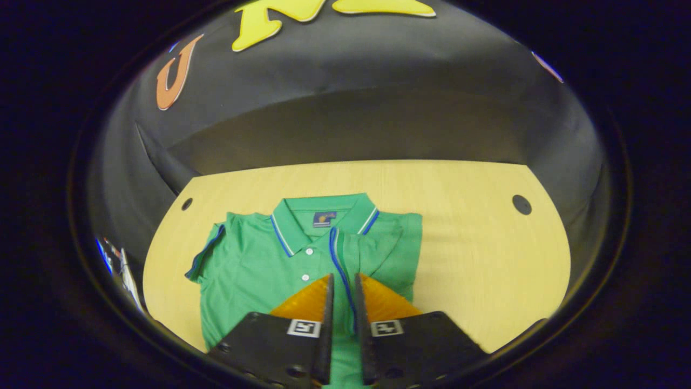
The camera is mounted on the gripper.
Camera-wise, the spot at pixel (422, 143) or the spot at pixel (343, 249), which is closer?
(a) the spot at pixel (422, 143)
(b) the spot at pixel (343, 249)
b

